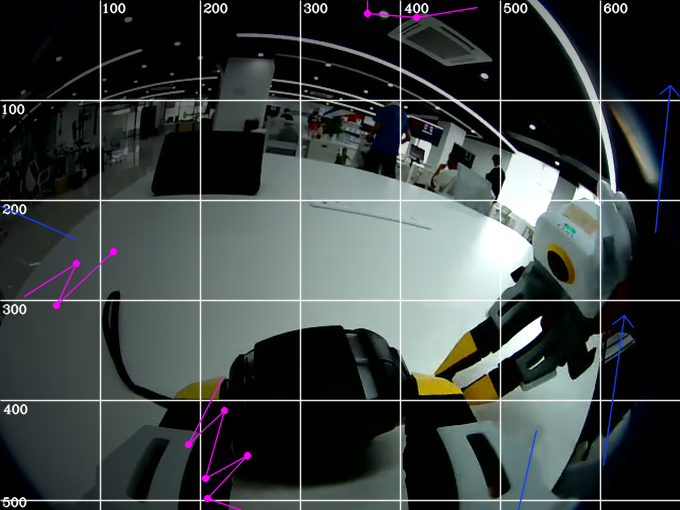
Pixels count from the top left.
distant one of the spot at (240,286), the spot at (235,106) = the spot at (235,106)
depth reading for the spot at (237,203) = 0.37 meters
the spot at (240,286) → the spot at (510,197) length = 6.70 meters
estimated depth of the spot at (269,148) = 2.52 meters
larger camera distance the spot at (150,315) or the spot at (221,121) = the spot at (221,121)
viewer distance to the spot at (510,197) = 4.30 meters
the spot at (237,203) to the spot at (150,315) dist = 0.27 meters
